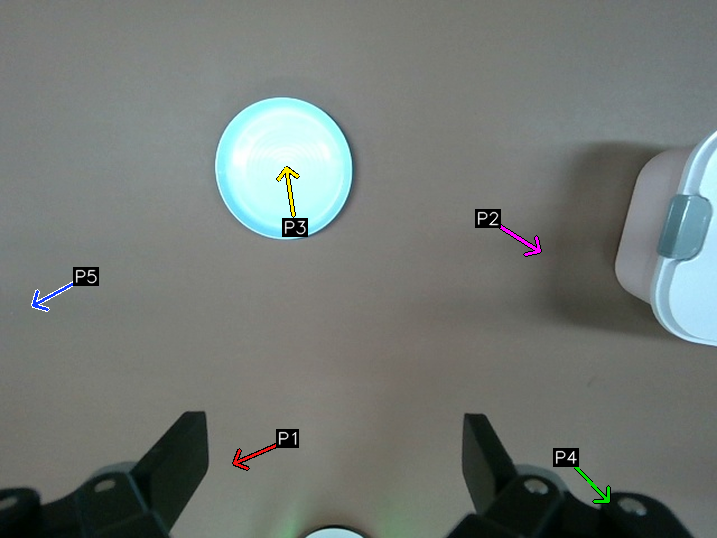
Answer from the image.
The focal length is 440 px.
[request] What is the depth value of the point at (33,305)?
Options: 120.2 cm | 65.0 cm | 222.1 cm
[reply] 65.0 cm
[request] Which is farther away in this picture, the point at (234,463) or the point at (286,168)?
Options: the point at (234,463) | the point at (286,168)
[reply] the point at (234,463)
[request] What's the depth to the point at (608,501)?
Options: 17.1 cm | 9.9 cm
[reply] 9.9 cm
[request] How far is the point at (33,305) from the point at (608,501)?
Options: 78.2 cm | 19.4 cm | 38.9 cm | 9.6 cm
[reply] 78.2 cm
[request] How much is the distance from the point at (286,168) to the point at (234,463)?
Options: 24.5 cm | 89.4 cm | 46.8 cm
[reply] 46.8 cm
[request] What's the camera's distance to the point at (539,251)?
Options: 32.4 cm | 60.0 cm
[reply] 60.0 cm
